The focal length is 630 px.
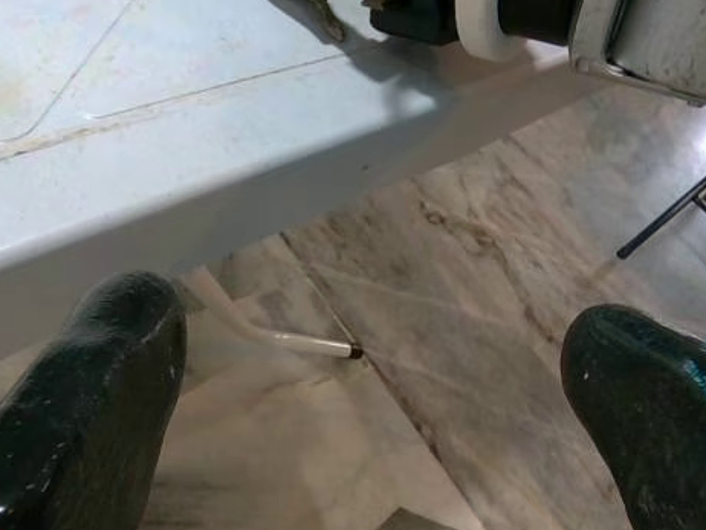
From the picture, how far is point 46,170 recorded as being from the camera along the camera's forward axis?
153 millimetres

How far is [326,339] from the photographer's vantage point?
93.4 centimetres

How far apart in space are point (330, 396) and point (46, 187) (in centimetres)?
80.7

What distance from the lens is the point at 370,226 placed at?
112.8 centimetres

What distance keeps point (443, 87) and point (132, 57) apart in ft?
0.359

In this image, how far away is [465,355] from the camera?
3.412 feet

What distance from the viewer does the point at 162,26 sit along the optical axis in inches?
8.00

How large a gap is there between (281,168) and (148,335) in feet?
0.367

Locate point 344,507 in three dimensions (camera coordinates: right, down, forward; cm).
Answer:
(-1.2, 33.9, 85.3)

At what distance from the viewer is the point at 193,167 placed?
17.0cm

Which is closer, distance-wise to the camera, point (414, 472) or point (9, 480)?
point (9, 480)

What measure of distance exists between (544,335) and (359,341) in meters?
0.359

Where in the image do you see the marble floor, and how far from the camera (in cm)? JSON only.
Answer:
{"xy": [453, 362], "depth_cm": 102.4}

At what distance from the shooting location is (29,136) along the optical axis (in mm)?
158

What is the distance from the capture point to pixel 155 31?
200 millimetres

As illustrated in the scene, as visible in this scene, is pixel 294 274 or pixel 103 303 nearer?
pixel 103 303

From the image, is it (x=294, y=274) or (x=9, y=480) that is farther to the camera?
(x=294, y=274)

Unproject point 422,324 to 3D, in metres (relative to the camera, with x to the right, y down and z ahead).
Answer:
(0.117, 0.101, 1.047)
